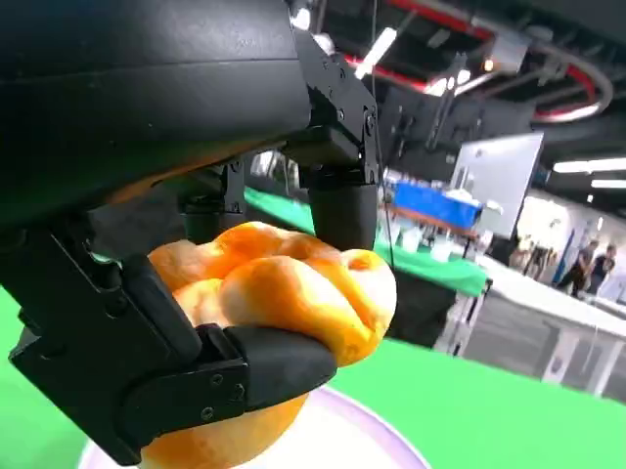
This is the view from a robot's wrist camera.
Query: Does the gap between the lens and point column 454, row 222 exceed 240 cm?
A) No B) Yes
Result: A)
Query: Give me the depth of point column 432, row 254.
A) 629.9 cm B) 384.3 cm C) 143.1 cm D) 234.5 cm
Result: C)
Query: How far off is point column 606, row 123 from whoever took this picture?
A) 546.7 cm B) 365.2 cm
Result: B)
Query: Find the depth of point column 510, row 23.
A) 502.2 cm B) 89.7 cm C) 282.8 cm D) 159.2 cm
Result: C)
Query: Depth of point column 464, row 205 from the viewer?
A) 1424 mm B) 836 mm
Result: A)
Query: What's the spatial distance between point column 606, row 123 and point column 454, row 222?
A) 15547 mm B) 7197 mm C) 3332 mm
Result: C)
